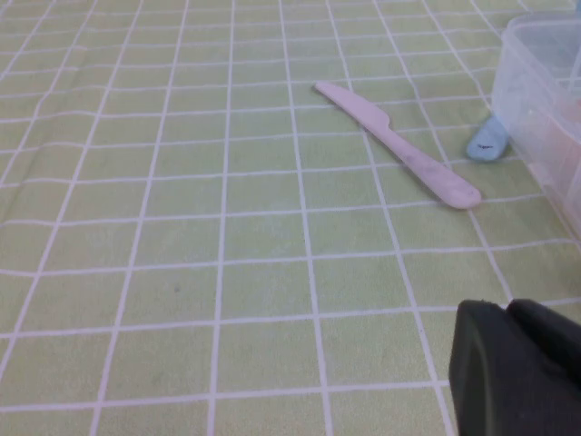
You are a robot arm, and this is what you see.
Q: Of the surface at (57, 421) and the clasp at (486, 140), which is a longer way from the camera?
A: the clasp at (486, 140)
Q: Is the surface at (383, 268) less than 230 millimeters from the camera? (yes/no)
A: no
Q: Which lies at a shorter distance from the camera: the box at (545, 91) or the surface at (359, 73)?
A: the box at (545, 91)
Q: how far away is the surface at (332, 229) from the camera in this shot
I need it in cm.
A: roughly 31.6 centimeters
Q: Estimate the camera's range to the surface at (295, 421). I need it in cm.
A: roughly 23.1 centimeters
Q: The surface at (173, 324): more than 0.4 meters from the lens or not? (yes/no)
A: no
